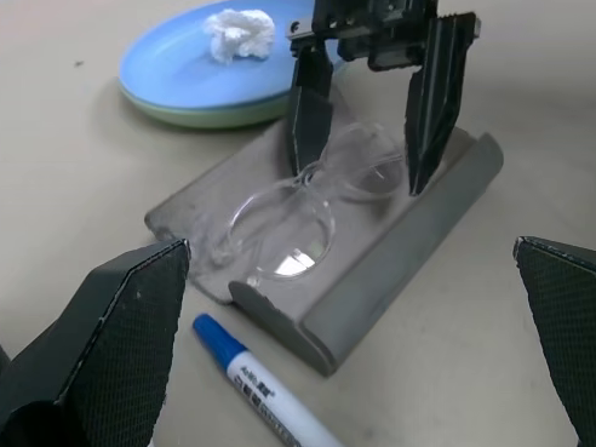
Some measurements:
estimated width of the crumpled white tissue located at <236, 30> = 36 millimetres.
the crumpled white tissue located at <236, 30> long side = 52 millimetres.
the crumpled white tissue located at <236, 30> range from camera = 387 millimetres.
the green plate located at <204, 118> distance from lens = 328 millimetres.
